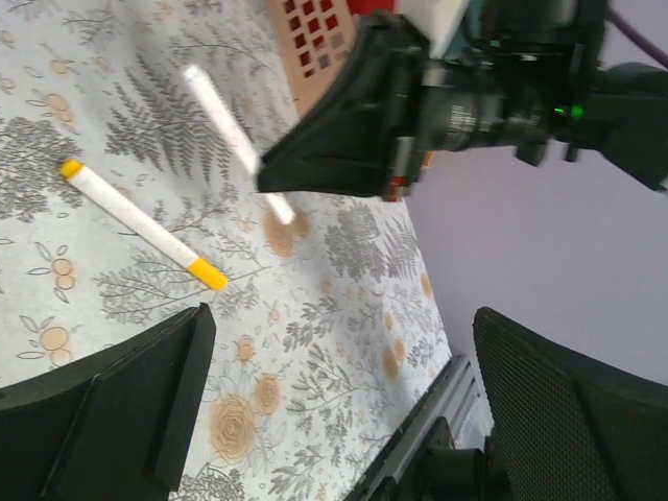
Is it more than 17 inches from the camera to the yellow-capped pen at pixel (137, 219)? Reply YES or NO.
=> NO
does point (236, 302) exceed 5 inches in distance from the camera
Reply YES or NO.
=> YES
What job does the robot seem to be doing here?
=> Picking up marker-like sticks
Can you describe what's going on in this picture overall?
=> A dark robot arm with small green lights reaches over a table covered in a leafy botanical pattern, with its gripper at a slim white stick. Another white stick with yellow ends lies on the table, and a tan container with square holes stands at the top. The dark fingers of the gripper carrying the camera show along the bottom, with a pale wall on the right.
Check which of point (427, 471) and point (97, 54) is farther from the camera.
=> point (427, 471)
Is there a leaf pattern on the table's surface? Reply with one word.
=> Yes
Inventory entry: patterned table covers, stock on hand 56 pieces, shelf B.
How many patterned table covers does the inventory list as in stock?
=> 56 pieces
